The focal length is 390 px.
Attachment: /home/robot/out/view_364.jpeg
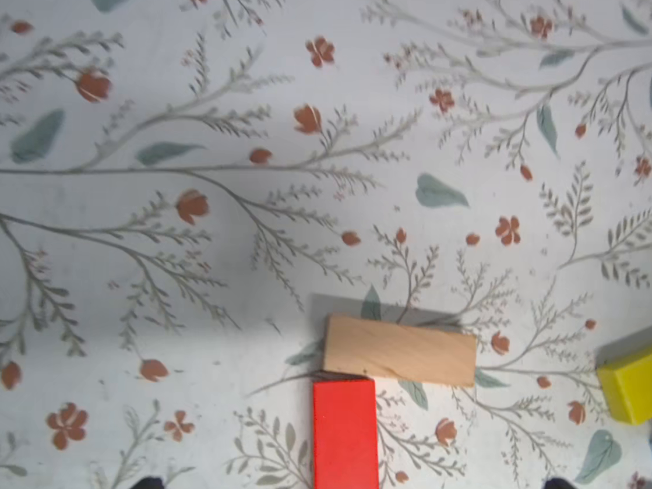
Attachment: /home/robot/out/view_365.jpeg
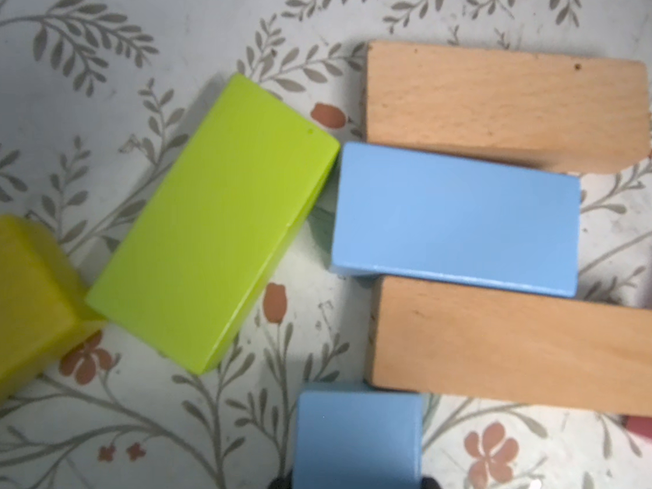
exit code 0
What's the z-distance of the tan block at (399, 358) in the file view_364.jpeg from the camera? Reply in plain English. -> Estimated at 7.4 in.
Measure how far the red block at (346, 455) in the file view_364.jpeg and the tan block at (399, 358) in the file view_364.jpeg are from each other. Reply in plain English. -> I'd say 1.9 in.
